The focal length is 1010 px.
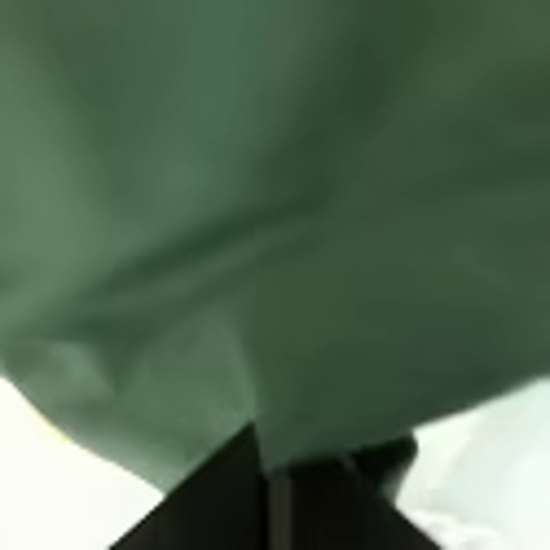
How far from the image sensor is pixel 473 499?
0.23m

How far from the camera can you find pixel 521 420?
216 millimetres

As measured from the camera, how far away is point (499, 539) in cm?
23.7

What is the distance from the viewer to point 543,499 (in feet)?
0.73

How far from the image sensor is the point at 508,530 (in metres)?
0.23

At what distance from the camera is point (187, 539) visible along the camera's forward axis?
0.14 meters
